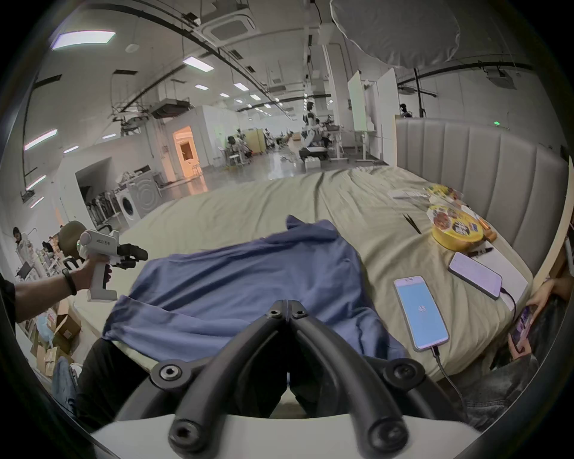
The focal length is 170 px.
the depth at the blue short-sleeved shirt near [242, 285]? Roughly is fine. 35 centimeters
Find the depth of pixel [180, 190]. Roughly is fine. 452 centimeters
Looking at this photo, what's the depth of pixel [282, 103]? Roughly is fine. 629 centimeters
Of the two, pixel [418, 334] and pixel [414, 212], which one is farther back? Pixel [414, 212]
